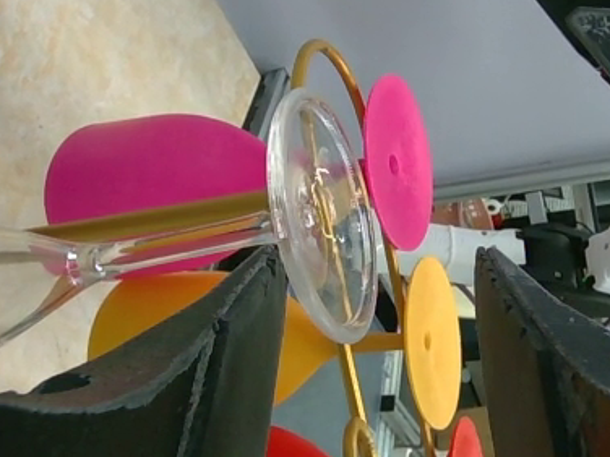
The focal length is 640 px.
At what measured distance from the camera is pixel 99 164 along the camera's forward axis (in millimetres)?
299

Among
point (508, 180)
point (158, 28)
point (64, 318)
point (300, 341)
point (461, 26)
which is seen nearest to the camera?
point (300, 341)

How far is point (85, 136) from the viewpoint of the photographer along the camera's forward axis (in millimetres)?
318

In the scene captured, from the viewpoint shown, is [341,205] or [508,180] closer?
[341,205]

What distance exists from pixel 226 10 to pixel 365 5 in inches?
7.62

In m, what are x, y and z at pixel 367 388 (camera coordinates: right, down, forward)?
(0.104, 0.260, 1.054)

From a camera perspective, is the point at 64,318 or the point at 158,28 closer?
the point at 64,318

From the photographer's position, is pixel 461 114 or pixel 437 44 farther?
pixel 461 114

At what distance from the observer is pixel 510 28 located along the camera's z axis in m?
0.79

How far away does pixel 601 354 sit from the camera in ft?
0.27

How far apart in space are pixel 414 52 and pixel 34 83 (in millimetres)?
506

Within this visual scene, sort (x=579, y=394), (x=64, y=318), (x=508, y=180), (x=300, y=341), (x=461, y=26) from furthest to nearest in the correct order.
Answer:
(x=508, y=180) → (x=461, y=26) → (x=64, y=318) → (x=300, y=341) → (x=579, y=394)

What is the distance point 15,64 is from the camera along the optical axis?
0.52m

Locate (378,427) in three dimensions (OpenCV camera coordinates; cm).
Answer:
(12.6, 33.2, 108.1)

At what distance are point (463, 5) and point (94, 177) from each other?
0.62 m

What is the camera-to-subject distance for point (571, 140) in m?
0.93

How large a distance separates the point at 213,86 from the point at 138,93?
0.464 ft

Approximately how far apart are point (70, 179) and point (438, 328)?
0.18 meters

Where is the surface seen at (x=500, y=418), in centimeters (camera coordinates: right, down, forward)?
(3.6, 3.5, 11.5)

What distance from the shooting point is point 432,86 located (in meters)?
0.90

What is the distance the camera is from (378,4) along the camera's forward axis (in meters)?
0.81

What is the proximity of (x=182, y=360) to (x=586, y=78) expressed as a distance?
2.883ft

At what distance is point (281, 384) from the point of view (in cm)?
30.7
